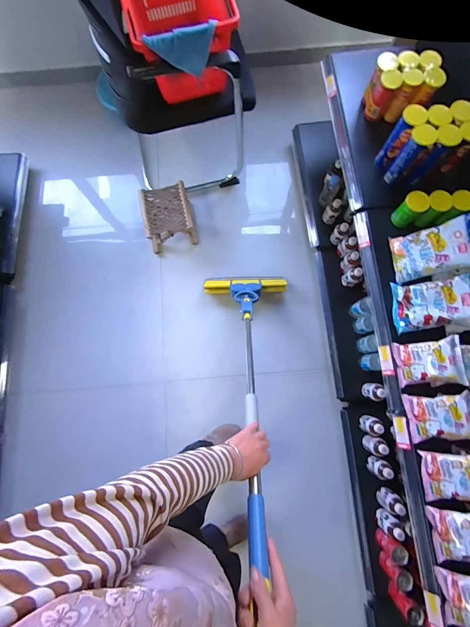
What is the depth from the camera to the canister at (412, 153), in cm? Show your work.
Edge pixels: (430, 125), (391, 185)
Physical size across the line of sight ~ 22.6 cm
Apparent size = sqrt((430 - 391)**2 + (185 - 125)**2) = 72 px
Focal length ~ 300 px
Depth = focal length * physical size / apparent size = 300 * 22.6 / 72 = 94.2 cm
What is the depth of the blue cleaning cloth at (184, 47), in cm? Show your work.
Edge pixels: (142, 41), (212, 41)
Physical size across the line of sight ~ 20.5 cm
Apparent size = 212 - 142 = 70 px
Depth = focal length * physical size / apparent size = 300 * 20.5 / 70 = 87.9 cm
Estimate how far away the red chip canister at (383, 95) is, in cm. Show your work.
Edge pixels: (397, 69), (367, 120)
Physical size across the line of sight ~ 20.5 cm
Apparent size = sqrt((397 - 367)**2 + (120 - 69)**2) = 59 px
Depth = focal length * physical size / apparent size = 300 * 20.5 / 59 = 104.2 cm
